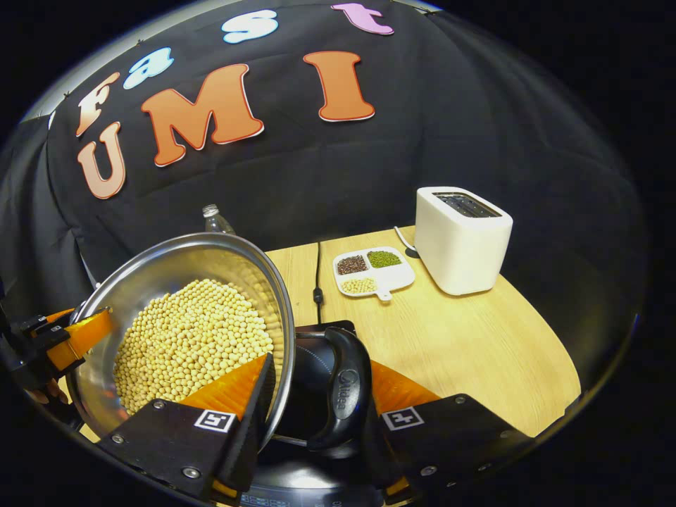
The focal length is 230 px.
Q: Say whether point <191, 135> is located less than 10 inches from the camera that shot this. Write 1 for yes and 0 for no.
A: 0
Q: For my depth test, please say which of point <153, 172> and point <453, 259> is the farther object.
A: point <153, 172>
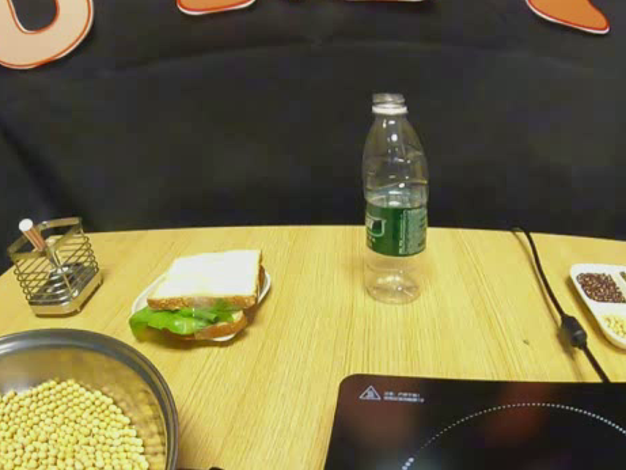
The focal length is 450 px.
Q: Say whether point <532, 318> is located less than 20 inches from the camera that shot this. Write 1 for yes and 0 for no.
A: 1
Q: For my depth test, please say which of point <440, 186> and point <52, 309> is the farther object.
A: point <440, 186>
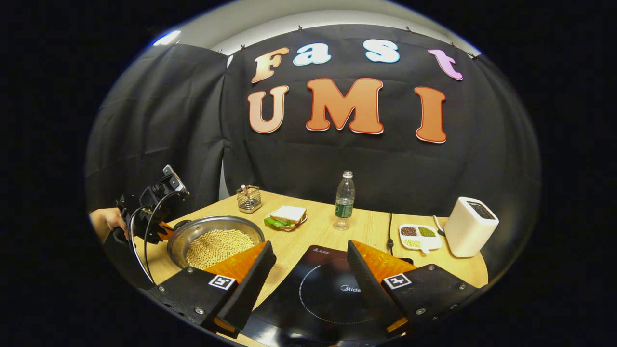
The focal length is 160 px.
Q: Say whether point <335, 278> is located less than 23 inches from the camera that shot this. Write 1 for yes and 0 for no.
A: 1
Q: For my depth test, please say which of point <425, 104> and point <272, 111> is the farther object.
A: point <272, 111>
